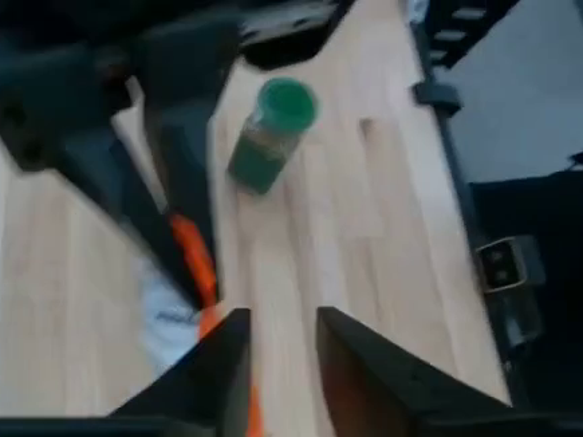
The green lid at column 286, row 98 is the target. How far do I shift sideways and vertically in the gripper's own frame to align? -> Right by 2.1 cm, up by 4.9 cm.
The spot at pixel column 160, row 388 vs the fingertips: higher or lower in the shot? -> Lower.
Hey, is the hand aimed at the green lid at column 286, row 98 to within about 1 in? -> no
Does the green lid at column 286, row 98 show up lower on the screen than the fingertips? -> No.
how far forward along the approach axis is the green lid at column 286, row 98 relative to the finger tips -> 22.4 cm.
